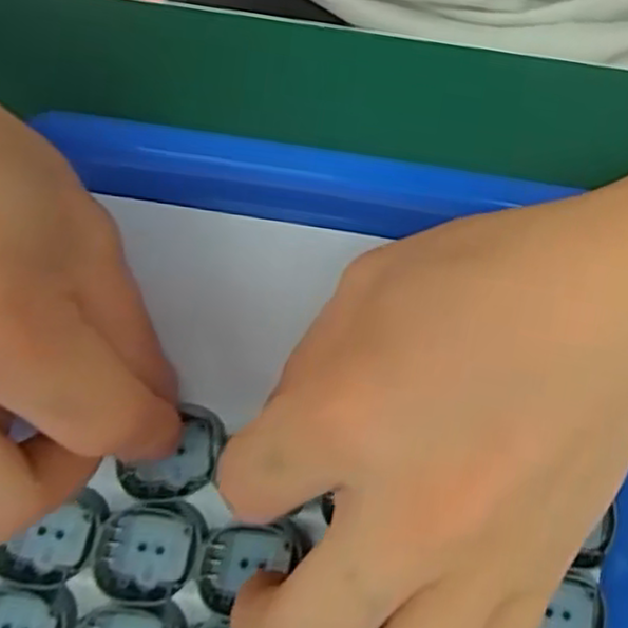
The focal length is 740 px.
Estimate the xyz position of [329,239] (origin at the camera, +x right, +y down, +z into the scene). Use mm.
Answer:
(7, -25, 247)

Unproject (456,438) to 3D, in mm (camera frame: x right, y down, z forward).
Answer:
(30, 24, 151)

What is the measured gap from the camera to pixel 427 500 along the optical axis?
15.2 cm

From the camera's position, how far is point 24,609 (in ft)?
0.82

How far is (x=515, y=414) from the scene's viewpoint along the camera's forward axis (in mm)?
153

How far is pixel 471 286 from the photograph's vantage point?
6.42 inches

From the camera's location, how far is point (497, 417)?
5.98 inches

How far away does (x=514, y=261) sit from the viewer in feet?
0.53

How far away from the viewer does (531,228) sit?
166 mm

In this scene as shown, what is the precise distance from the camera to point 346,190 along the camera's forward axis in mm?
249

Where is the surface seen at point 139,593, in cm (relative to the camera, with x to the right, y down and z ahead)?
(-4.4, 7.6, 24.2)

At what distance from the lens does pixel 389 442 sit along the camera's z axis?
0.509 feet
